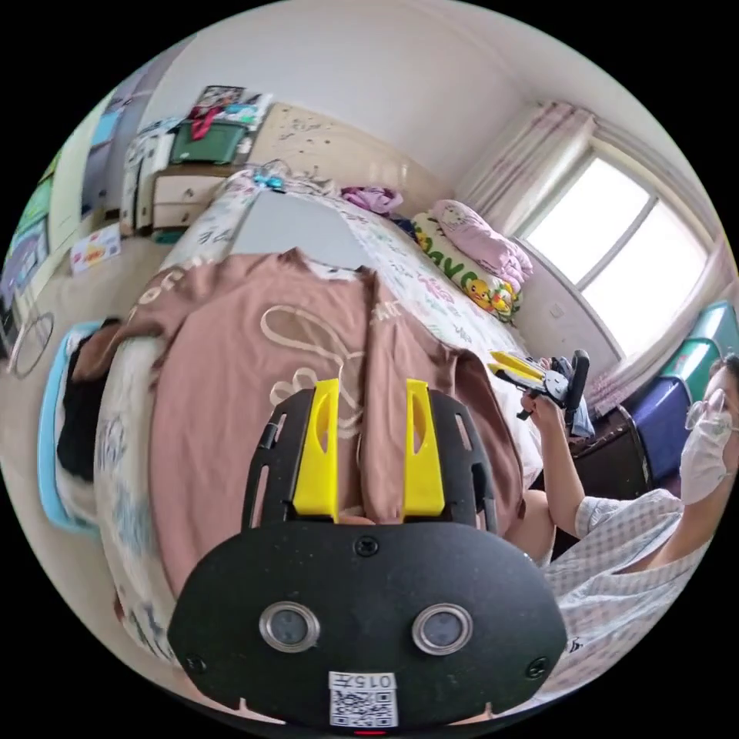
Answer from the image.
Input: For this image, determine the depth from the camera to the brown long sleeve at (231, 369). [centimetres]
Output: 27.4 cm.
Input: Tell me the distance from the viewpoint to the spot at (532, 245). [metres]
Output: 1.514 m.
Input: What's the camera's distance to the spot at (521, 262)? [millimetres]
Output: 1134 mm.
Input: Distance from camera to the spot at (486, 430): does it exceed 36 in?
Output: Nope.
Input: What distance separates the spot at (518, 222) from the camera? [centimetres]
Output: 140.1 cm.
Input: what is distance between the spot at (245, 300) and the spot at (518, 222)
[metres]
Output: 2.280 m.
